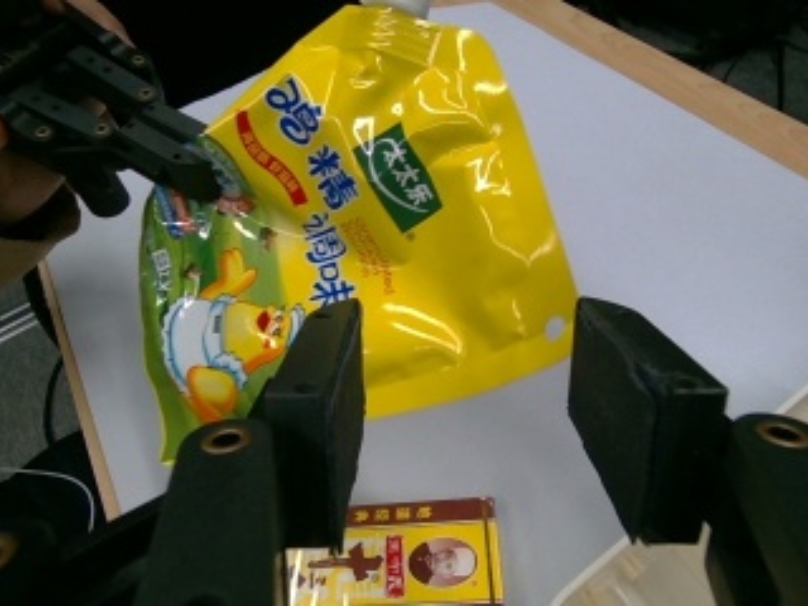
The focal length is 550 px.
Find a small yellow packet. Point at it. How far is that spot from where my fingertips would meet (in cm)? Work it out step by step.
Where the fingertips would meet: at (464, 335), depth ≈ 11.2 cm
Small yellow packet: at (382, 208), depth ≈ 18.0 cm
Forward = object depth − fingertip depth = 18.0 − 11.2 = 6.8 cm
Right of the fingertips ≈ -2.1 cm
Down from the fingertips ≈ -3.8 cm
Straight-line distance = √(forward² + right² + down²) = √(6.8² + (-2.1)² + (-3.8)²) = 8.1 cm
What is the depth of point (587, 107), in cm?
47.3
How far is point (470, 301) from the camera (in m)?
0.177
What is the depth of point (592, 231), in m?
0.394
